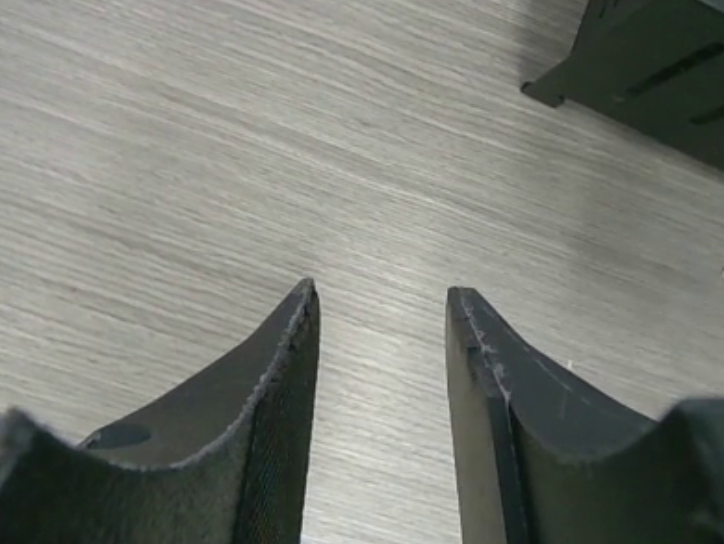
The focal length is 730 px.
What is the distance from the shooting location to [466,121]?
33.7 cm

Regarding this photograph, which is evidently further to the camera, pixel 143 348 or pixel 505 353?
pixel 143 348

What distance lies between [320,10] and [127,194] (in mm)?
119

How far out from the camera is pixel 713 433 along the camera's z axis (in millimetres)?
36

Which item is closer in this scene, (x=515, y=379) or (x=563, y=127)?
(x=515, y=379)

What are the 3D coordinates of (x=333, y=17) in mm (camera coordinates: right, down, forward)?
(-13, -117, 328)

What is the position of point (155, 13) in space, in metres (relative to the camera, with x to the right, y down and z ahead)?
(-0.091, -0.113, 0.317)

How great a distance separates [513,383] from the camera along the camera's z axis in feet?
0.313

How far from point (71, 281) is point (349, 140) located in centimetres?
13.2

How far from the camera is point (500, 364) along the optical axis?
0.337ft

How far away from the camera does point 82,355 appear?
1.015ft

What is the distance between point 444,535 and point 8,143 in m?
0.251

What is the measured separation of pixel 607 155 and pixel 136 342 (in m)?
0.233

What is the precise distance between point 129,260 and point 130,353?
0.127 feet

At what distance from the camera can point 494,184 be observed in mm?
338

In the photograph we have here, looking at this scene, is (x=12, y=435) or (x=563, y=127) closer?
(x=12, y=435)

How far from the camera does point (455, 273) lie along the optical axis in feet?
1.095

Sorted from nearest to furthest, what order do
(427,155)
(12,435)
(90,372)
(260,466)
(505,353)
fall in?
(12,435), (260,466), (505,353), (90,372), (427,155)

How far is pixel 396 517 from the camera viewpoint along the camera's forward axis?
1.073 feet

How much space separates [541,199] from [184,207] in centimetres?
16.3

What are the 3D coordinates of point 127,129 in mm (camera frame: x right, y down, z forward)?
(-100, -62, 314)

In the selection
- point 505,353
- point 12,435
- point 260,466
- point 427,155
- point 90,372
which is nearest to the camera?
point 12,435

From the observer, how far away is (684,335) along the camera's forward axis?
0.351m
